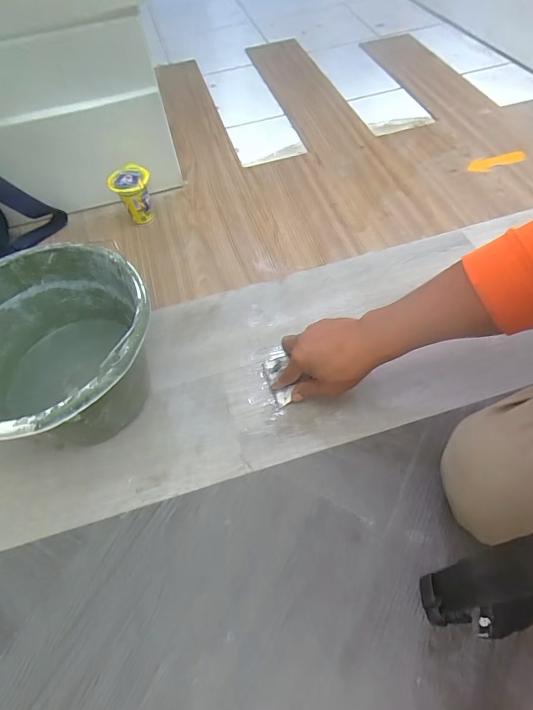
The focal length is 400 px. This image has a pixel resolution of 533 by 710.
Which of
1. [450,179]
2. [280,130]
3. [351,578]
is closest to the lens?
[351,578]

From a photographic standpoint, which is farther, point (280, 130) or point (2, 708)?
point (280, 130)

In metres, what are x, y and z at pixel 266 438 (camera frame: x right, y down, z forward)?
(0.000, 0.109, 0.524)

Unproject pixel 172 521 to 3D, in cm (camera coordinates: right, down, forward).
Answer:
(-11.1, 19.7, 47.6)

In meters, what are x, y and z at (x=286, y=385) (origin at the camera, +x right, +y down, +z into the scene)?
(0.026, 0.040, 0.534)

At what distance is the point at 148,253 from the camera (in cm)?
71.0

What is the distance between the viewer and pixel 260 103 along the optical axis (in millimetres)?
982

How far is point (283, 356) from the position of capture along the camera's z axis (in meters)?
0.56

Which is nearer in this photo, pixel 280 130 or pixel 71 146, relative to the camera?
pixel 71 146

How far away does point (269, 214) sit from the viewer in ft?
2.50

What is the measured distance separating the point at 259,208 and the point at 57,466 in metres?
0.55

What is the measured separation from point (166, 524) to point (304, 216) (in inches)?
22.04

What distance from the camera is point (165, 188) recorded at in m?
0.81

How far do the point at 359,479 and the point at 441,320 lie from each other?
210 mm

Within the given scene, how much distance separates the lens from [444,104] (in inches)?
35.07

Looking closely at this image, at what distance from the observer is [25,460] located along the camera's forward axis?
20.38 inches

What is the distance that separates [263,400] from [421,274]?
33.2 centimetres

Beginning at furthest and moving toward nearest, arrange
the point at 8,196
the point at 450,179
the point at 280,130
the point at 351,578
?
the point at 280,130 → the point at 450,179 → the point at 8,196 → the point at 351,578

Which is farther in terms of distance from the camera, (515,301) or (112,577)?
(112,577)

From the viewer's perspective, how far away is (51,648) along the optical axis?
16.29 inches

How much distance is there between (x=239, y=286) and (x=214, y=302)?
0.05 meters

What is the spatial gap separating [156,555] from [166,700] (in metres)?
0.13

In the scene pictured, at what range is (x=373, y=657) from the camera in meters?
0.40
